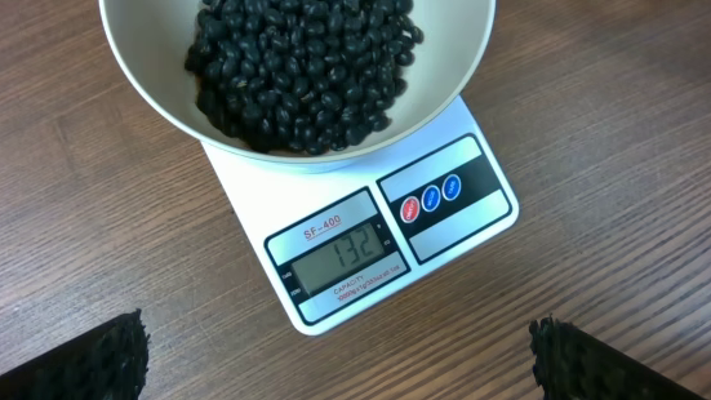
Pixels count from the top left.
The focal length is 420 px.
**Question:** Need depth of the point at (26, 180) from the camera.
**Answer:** Roughly 25.3 cm.

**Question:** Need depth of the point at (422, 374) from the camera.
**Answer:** 25.2 cm from the camera.

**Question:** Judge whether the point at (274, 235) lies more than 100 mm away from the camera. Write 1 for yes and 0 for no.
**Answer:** 1

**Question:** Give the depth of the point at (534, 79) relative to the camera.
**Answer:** I'd say 28.9 cm.

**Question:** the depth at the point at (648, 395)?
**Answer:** It's about 6.6 cm away.

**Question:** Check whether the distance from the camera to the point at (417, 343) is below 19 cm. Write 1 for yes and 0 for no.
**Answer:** 0

